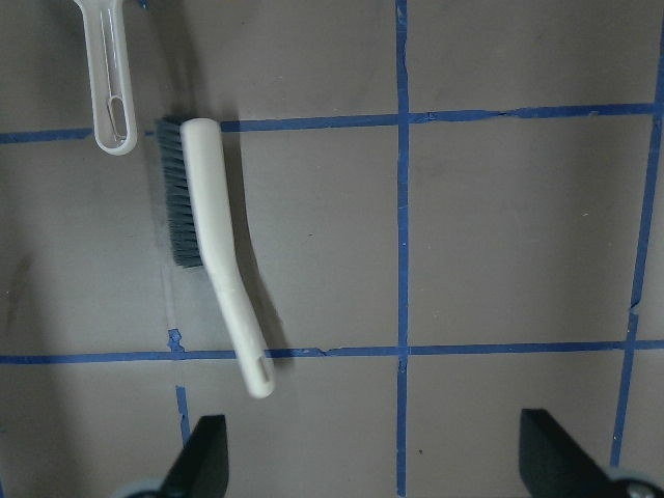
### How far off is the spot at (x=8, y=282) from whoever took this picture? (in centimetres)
51.2 cm or so.

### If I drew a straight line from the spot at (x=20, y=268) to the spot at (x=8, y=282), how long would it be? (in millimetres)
About 22 mm, straight-line.

